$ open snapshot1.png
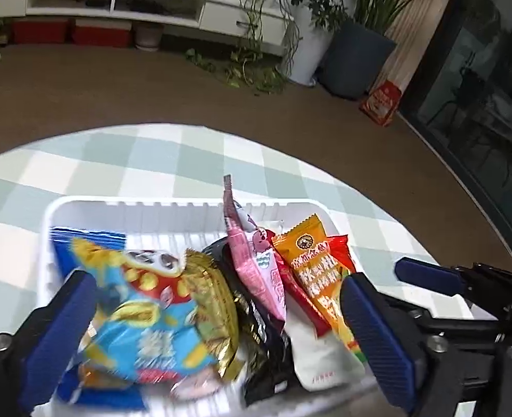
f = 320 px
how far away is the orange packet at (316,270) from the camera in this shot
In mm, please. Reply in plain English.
232 mm.
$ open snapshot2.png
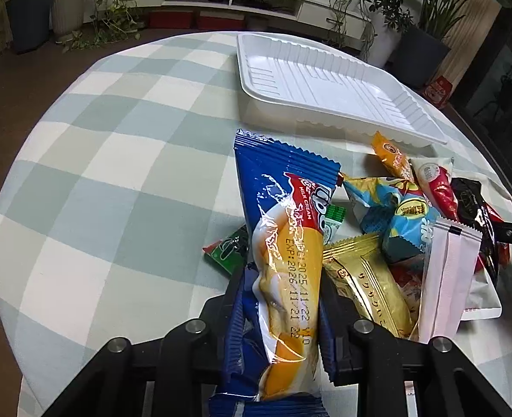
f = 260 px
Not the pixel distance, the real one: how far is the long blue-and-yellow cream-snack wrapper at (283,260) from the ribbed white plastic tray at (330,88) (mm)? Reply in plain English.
approx 306 mm
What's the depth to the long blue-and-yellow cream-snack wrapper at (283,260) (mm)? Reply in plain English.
Around 98 mm.
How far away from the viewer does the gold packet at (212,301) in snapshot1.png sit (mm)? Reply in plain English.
It's about 190 mm away.
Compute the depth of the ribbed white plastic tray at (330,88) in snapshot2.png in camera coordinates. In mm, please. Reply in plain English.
Somewhere near 326 mm.
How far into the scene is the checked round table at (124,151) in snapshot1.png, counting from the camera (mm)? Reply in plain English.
Its depth is about 327 mm.
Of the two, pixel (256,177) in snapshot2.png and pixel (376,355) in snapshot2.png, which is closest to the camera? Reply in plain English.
Pixel (376,355) in snapshot2.png is the nearer one.
